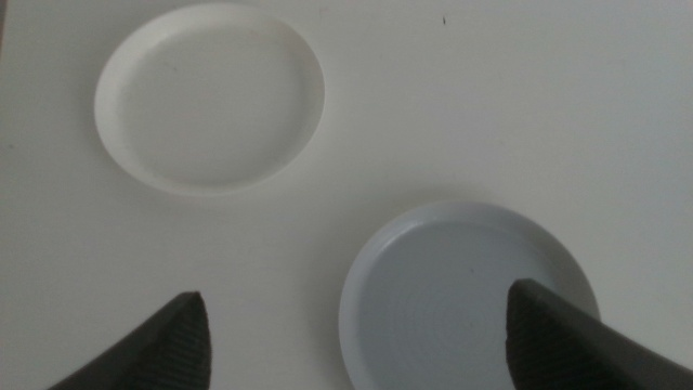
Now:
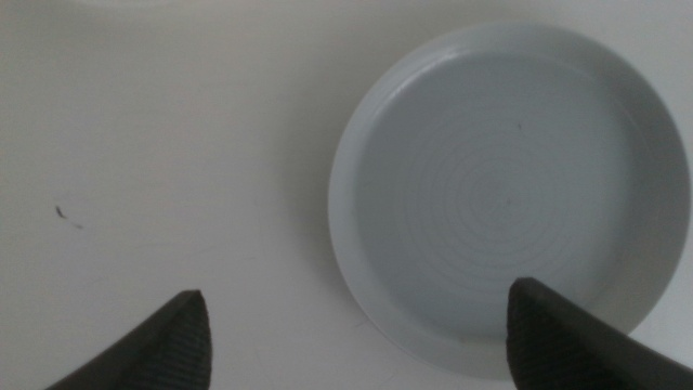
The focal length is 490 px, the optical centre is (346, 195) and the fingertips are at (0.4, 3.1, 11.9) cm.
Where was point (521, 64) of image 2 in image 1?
[468, 228]
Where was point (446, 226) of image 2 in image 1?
[426, 344]
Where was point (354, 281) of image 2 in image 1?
[358, 383]
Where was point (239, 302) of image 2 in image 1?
out of view
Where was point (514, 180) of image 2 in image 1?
[473, 309]
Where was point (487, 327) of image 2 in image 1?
out of view
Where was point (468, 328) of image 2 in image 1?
out of view
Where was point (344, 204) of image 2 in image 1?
[349, 327]
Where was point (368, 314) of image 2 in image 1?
out of view
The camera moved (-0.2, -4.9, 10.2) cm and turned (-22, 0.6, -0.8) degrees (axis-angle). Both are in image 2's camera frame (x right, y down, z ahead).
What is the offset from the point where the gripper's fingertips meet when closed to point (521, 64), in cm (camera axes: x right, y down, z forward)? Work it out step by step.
In image 1: (468, 228)
Lens distortion: small
With the camera's turn undone = (468, 228) rotated by (22, -0.6, 0.8) degrees = (469, 36)
Shift in x = 469 - 521 = -52 px
Pixels from centre = 469 - 346 = 123 px
Depth = (focal length × move right - pixels from centre × move ahead) / shift = (490 × (-0.2) - 123 × 10.2) / (-52) = (-98 - 1254.6) / (-52) = -1352.6 / (-52) = 26.0 cm
Right of the camera = (x - centre x) × depth / focal length = (521 - 346) × 26.0 / 490 = 9.3 cm
Down from the camera = (y - centre y) × depth / focal length = (64 - 195) × 26.0 / 490 = -7.0 cm
From the fingertips = (right, down, depth) - fingertips = (9.3, -7.0, 26.0) - (0.4, 3.1, 11.9) = (8.9, -10.1, 14.1) cm
If I closed now, would that point be between the fingertips? no
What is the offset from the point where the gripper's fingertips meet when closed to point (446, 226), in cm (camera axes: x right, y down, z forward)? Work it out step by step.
In image 1: (426, 344)
Lens distortion: small
With the camera's turn undone = (426, 344) rotated by (22, -0.6, 0.8) degrees = (417, 152)
Shift in y = 152 - 226 = -74 px
Pixels from centre = 152 - 195 = -43 px
Depth = (focal length × move down - pixels from centre × move ahead) / shift = (490 × (-4.9) - (-43) × 10.2) / (-74) = (-2401 - (-438.6)) / (-74) = -1962.4 / (-74) = 26.5 cm
Right of the camera = (x - centre x) × depth / focal length = (446 - 346) × 26.5 / 490 = 5.4 cm
Down from the camera = (y - centre y) × depth / focal length = (226 - 195) × 26.5 / 490 = 1.7 cm
From the fingertips = (right, down, depth) - fingertips = (5.4, 1.7, 26.5) - (0.4, 3.1, 11.9) = (5.0, -1.4, 14.6) cm
If I closed now, would that point be between the fingertips? no
